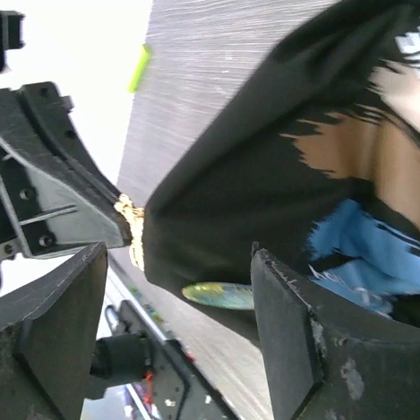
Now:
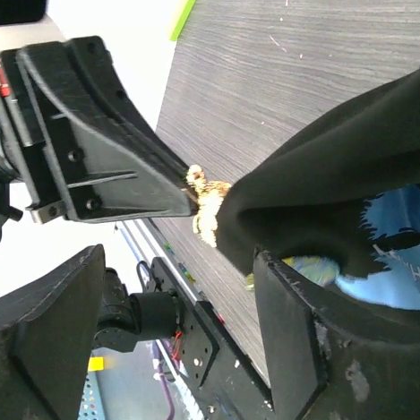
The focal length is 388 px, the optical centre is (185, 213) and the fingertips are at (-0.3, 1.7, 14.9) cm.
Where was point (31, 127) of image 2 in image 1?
out of view
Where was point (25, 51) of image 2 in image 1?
out of view
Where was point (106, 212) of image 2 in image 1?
[57, 248]
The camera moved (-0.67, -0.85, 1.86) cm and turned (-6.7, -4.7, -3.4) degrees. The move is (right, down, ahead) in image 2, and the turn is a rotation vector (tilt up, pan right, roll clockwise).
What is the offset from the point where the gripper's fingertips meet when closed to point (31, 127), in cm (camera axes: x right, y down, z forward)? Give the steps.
Match in image 1: out of view, so can't triangulate
Depth by eye ~ 21.1 cm
Right of the camera = (x - centre x) * depth / focal length = (31 - 185) * 21.1 / 388 = -8.4 cm
Down from the camera = (y - centre y) * depth / focal length = (127 - 213) * 21.1 / 388 = -4.7 cm
From the fingertips = (right, down, depth) - fingertips = (-8.4, -4.7, 21.1) - (-0.3, 1.7, 14.9) = (-8.1, -6.4, 6.2) cm
Between the fingers? no
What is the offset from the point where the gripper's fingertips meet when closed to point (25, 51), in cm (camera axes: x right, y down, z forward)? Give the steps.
Match in image 1: out of view, so can't triangulate
Depth by eye ~ 19.7 cm
Right of the camera = (x - centre x) * depth / focal length = (25 - 185) * 19.7 / 388 = -8.1 cm
Down from the camera = (y - centre y) * depth / focal length = (51 - 213) * 19.7 / 388 = -8.2 cm
From the fingertips = (right, down, depth) - fingertips = (-8.1, -8.2, 19.7) - (-0.3, 1.7, 14.9) = (-7.8, -9.9, 4.8) cm
Between the fingers? no
